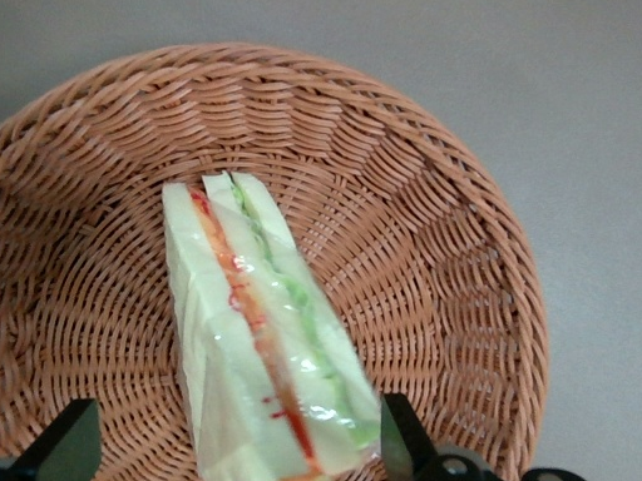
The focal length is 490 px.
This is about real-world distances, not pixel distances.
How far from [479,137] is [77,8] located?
8.72 inches

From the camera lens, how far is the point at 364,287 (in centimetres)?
25.7

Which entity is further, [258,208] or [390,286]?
[390,286]

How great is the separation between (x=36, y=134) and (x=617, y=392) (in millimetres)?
337

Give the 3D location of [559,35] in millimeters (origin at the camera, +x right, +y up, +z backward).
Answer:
(131, 113, -268)

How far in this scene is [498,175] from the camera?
27.2cm

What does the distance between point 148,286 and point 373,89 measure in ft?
0.482

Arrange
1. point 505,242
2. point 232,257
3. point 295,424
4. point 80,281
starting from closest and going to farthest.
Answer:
1. point 295,424
2. point 232,257
3. point 505,242
4. point 80,281

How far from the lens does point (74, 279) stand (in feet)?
0.801

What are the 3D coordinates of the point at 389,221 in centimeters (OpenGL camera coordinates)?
(3.6, 1.0, -25.7)

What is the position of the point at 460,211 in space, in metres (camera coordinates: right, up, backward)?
(0.065, 0.014, -0.228)

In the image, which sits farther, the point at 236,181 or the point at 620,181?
the point at 620,181

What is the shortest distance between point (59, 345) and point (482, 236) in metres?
0.216

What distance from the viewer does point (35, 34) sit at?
0.790 ft

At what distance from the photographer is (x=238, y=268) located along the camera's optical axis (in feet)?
0.627

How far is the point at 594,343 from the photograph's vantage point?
28.9 cm

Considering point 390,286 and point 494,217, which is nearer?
point 494,217

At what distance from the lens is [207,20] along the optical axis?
0.249m

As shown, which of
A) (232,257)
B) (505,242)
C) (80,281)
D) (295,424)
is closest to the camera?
(295,424)

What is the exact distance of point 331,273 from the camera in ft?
0.842

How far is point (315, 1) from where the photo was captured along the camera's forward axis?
0.830 ft

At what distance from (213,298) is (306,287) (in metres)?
0.038

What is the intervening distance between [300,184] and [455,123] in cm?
9.3
